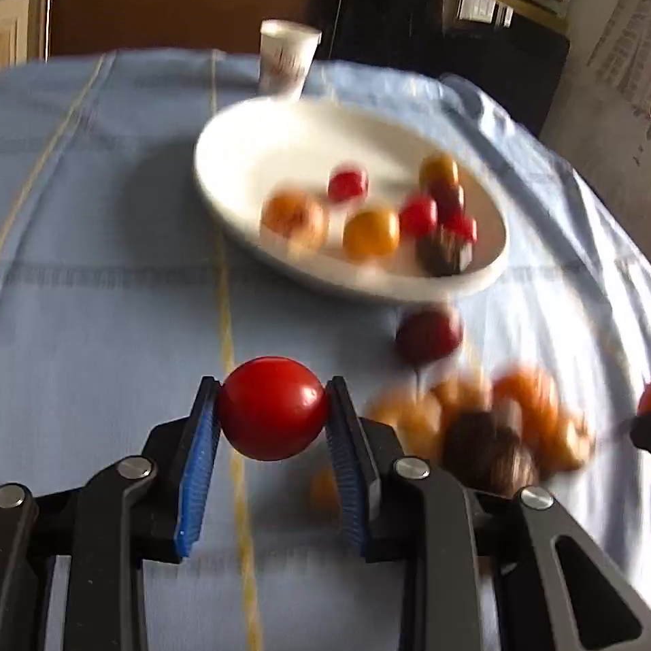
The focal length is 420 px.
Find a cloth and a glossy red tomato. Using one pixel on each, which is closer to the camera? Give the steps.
Cloth: pixel (33, 233), depth: about 26.0 cm
Glossy red tomato: pixel (271, 402), depth: about 10.6 cm
Compare the depths: 10.6 < 26.0
Closer to the camera: glossy red tomato
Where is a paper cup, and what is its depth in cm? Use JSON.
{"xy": [286, 45], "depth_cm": 42.1}
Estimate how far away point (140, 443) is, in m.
0.183
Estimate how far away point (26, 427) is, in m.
0.174
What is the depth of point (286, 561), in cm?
15.5
